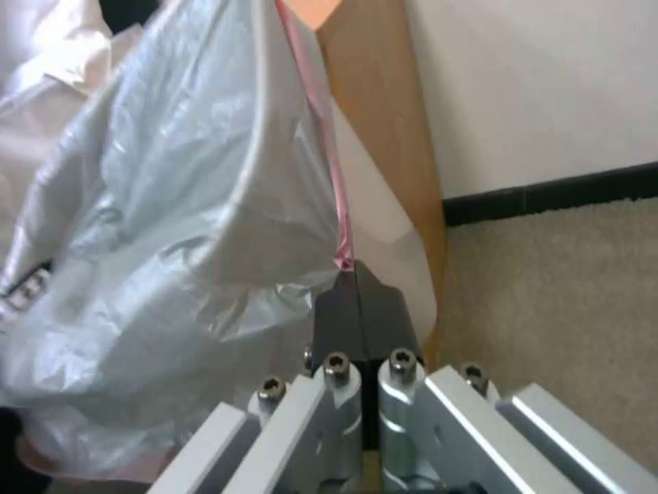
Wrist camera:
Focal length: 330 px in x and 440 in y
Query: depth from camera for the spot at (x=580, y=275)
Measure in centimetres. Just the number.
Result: 54.6
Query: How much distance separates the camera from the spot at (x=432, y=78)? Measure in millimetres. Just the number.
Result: 607
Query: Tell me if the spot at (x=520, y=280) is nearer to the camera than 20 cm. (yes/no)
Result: no
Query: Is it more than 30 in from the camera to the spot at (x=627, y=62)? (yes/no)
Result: no
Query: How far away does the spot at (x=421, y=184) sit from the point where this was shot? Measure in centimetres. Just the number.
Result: 57.7
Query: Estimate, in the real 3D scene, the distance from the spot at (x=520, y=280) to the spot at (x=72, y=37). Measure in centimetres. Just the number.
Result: 83.8
